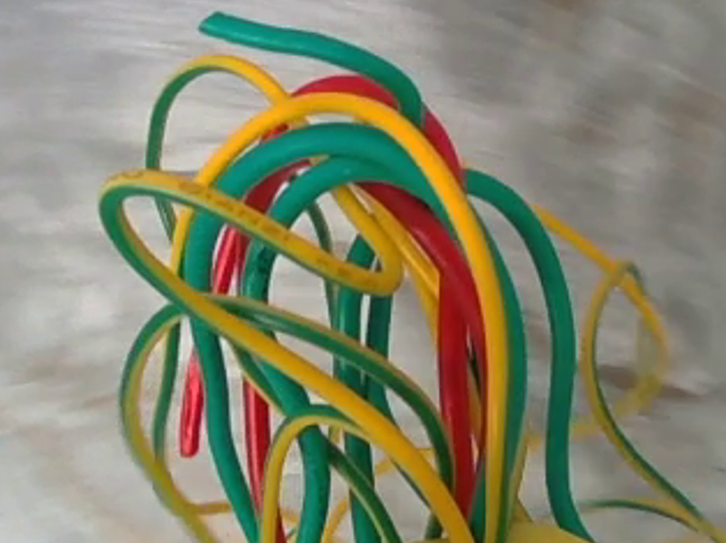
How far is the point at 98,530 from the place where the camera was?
0.193m

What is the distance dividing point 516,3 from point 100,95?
3.64 inches

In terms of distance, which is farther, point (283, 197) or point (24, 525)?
point (24, 525)

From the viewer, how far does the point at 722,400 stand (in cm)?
15.8

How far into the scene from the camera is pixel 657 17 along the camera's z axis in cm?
16.7

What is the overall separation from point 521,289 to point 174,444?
0.253 feet

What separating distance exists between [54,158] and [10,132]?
13 millimetres

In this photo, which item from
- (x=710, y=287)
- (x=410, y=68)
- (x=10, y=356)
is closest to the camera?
(x=710, y=287)

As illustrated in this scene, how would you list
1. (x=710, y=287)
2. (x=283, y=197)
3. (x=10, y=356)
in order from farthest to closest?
(x=10, y=356)
(x=710, y=287)
(x=283, y=197)

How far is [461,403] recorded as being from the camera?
0.094m

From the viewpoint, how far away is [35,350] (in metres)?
0.202

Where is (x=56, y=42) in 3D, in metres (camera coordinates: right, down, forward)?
(-0.068, -0.051, 0.208)

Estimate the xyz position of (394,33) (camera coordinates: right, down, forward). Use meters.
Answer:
(0.007, -0.049, 0.184)

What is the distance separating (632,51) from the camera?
168 millimetres

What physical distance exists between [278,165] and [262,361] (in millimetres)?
23

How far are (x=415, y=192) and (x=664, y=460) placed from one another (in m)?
0.096

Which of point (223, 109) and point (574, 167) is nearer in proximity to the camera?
point (574, 167)

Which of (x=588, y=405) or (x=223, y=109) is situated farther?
(x=223, y=109)

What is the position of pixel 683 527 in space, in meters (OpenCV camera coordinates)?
(0.058, 0.046, 0.158)

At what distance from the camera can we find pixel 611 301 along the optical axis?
0.166 meters

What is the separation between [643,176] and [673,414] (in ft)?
0.147

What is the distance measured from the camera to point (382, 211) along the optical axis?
10.2 centimetres

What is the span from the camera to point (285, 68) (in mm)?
189
